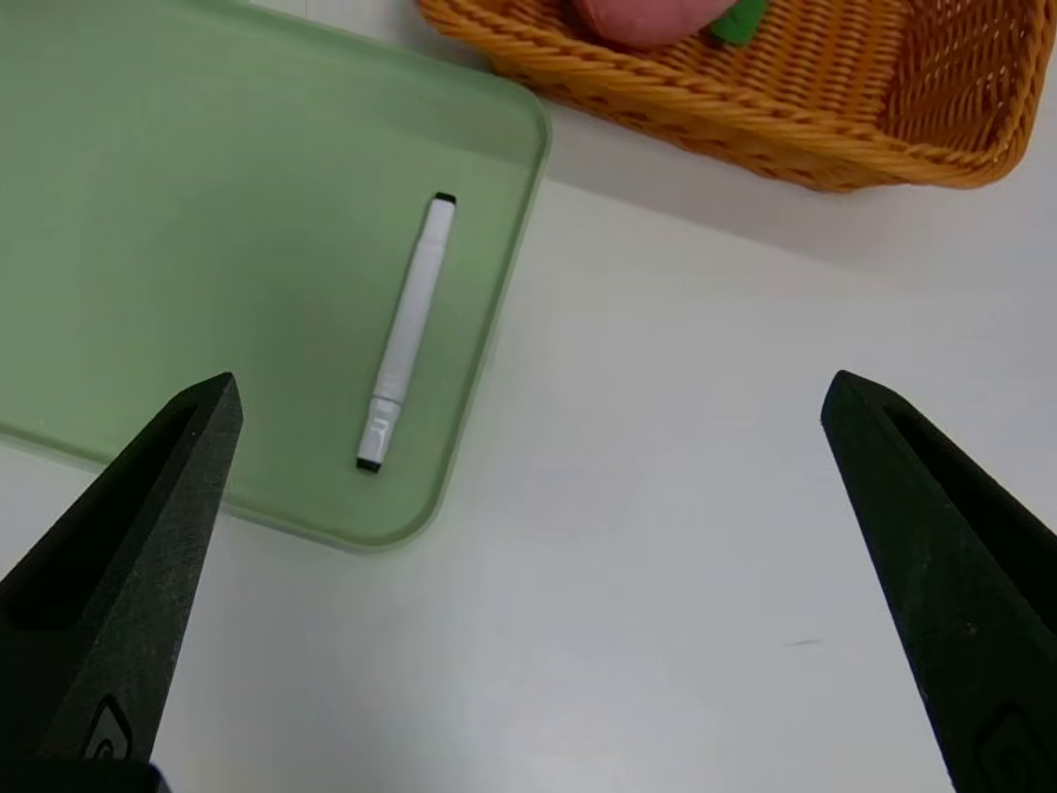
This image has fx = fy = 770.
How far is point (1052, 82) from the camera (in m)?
0.46
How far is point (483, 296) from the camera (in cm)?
41.4
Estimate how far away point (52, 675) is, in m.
0.07
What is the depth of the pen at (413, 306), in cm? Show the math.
Real size: about 15.2 cm
Opposite edges: (366, 469), (447, 195)
Apparent size = sqrt((447 - 366)^2 + (469 - 195)^2) = 286 px
Depth = focal length * real size / apparent size = 770 * 15.2 / 286 = 40.9 cm
